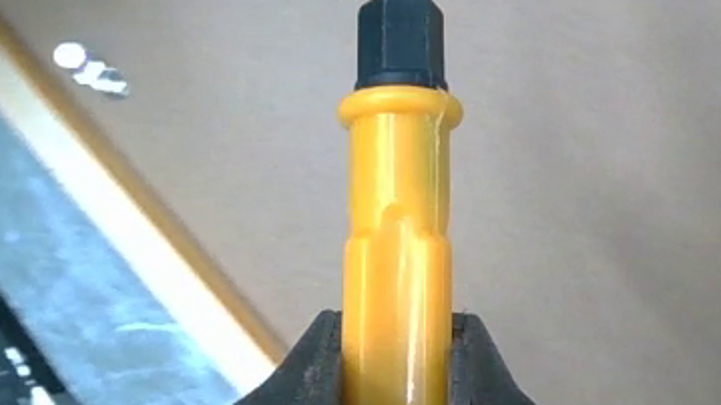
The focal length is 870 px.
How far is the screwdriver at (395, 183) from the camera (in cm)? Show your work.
Physical span ≈ 1.5 cm
Edge pixels: (350, 183), (448, 183)
Apparent span = 448 - 350 = 98 px
Distance from the camera = focal length · physical span / apparent span = 870 · 1.5 / 98 = 13.3 cm
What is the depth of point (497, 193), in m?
0.232
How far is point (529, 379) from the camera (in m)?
0.238
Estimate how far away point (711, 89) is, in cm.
21.4
